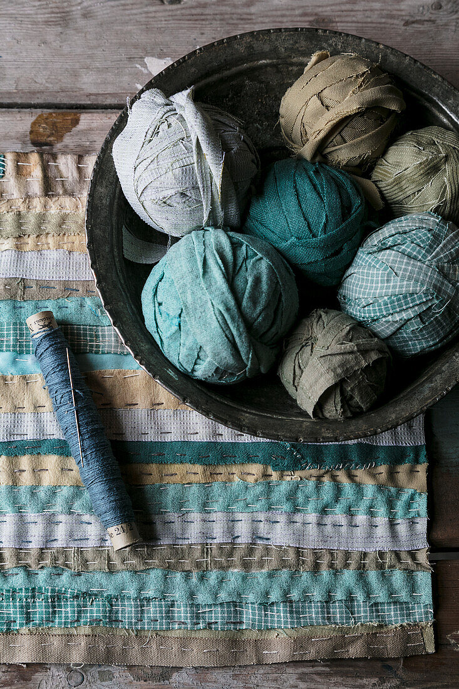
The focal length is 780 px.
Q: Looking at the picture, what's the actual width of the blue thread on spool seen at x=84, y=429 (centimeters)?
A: 1.8cm
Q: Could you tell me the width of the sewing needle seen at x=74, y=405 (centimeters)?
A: 0.1cm
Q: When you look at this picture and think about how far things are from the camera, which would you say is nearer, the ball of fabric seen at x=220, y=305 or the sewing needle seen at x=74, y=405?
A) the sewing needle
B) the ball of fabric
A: B)
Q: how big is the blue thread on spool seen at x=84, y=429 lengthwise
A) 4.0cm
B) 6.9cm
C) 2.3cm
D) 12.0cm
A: D)
